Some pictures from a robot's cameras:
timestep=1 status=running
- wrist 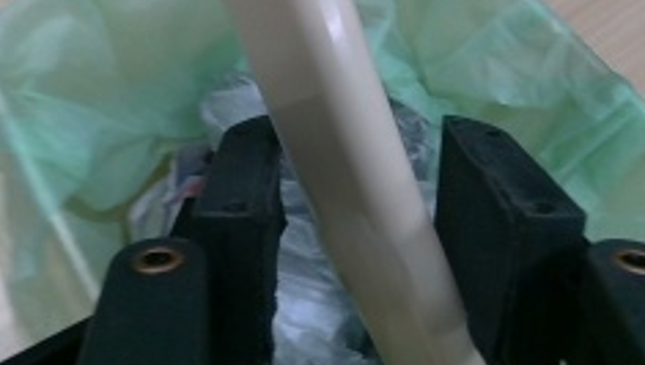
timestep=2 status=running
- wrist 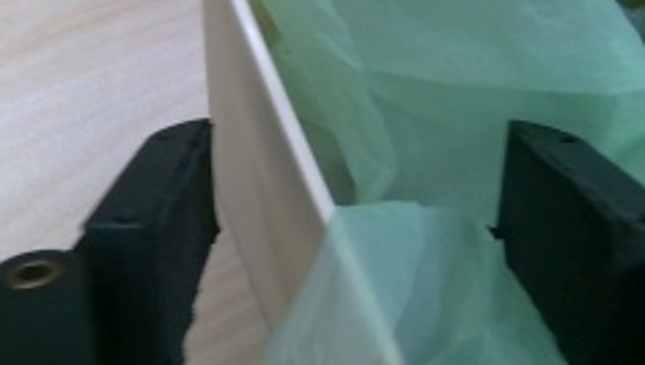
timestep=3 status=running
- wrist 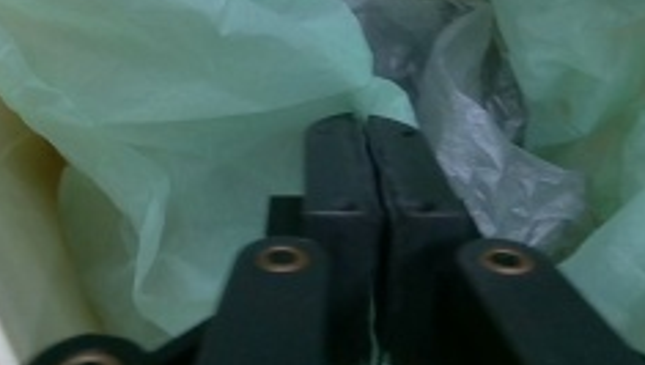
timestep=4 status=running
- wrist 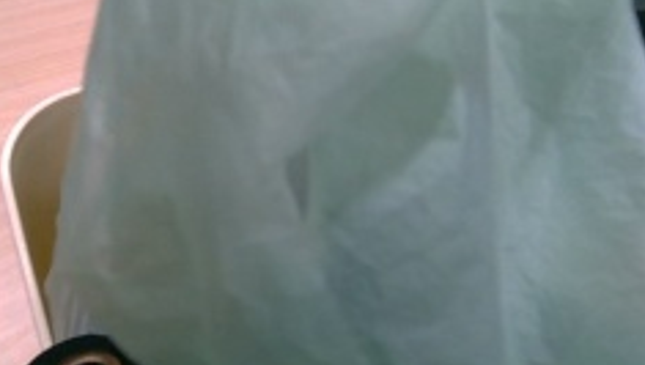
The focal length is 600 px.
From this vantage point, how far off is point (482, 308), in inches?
roughly 2.4 inches
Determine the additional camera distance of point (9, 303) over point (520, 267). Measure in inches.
roughly 7.9 inches
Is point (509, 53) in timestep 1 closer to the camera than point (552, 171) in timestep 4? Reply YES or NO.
NO
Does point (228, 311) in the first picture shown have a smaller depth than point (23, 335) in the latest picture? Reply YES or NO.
YES
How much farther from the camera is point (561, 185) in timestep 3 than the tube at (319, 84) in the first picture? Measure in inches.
4.5 inches
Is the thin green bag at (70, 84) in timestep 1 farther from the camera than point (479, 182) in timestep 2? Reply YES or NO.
YES
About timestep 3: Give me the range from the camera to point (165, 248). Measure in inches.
roughly 4.6 inches
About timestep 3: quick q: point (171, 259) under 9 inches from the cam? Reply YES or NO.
YES
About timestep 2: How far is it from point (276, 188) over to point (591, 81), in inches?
roughly 2.2 inches
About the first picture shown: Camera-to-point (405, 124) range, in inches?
roughly 8.6 inches
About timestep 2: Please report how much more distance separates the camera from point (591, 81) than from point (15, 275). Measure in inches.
roughly 1.3 inches
